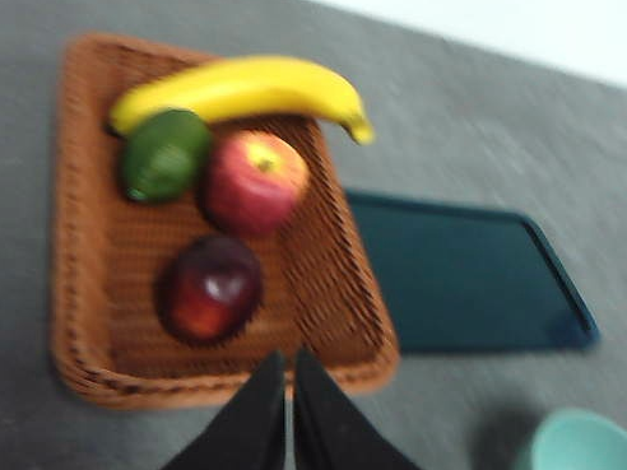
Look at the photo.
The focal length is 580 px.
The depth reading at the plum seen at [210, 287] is 32.3 centimeters.
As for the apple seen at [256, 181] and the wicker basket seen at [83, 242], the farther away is the apple.
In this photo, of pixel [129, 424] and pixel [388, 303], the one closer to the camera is pixel [129, 424].
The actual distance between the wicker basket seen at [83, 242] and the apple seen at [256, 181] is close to 11.8 centimeters.
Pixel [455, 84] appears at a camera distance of 77.9 centimeters.
